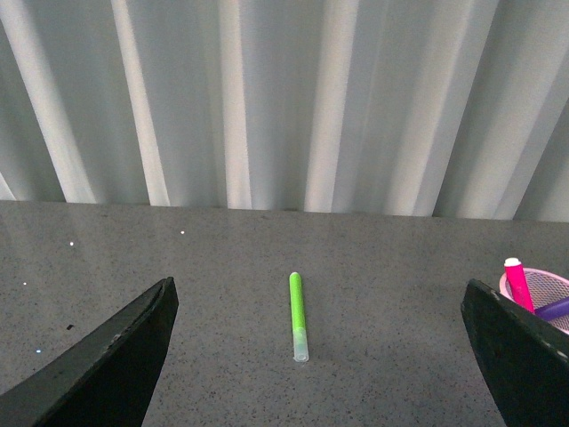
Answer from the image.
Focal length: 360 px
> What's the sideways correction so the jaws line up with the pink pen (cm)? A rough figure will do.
22 right
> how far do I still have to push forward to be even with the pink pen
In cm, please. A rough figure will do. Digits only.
20
